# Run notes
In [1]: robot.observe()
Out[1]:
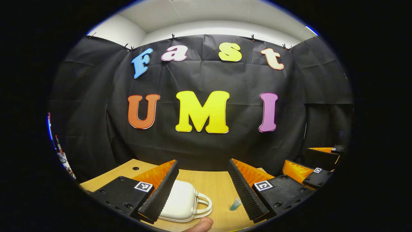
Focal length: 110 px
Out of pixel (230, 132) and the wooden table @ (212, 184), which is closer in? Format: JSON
{"value": "wooden table @ (212, 184)"}
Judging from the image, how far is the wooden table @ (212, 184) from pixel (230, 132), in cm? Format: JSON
{"value_cm": 40.1}
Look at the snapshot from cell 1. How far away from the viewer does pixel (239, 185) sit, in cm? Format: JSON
{"value_cm": 8.3}
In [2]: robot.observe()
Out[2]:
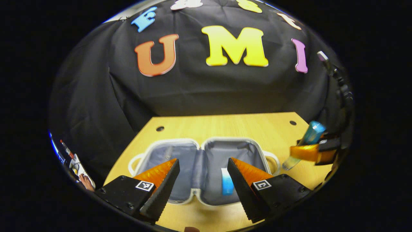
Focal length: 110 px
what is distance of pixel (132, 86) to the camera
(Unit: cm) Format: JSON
{"value_cm": 52.6}
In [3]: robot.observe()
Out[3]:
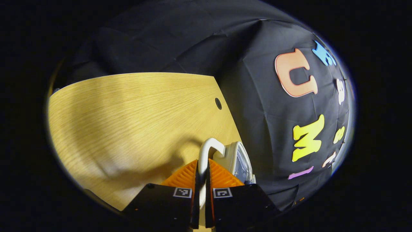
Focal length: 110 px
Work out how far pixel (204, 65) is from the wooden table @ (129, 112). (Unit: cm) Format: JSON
{"value_cm": 45.8}
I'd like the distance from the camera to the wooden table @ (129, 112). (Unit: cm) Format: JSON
{"value_cm": 9.0}
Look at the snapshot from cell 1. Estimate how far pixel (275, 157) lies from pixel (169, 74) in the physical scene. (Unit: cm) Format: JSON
{"value_cm": 109.7}
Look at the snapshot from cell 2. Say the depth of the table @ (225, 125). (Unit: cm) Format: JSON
{"value_cm": 54.7}
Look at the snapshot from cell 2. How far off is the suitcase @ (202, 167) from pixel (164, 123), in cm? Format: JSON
{"value_cm": 42.8}
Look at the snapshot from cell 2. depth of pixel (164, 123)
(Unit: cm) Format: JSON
{"value_cm": 60.3}
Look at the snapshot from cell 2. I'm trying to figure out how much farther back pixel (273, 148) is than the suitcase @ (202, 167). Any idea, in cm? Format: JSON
{"value_cm": 8.6}
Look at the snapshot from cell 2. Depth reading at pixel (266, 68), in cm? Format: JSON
{"value_cm": 43.6}
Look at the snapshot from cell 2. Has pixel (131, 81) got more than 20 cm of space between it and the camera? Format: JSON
{"value": true}
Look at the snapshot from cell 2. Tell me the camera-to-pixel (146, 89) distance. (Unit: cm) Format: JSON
{"value_cm": 55.9}
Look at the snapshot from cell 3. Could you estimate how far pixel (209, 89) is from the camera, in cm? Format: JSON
{"value_cm": 34.3}
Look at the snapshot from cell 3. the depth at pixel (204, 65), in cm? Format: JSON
{"value_cm": 44.2}
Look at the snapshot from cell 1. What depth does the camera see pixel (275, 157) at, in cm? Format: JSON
{"value_cm": 60.7}
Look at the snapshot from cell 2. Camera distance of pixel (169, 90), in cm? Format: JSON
{"value_cm": 56.4}
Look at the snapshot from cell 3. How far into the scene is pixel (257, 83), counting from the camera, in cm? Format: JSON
{"value_cm": 40.4}
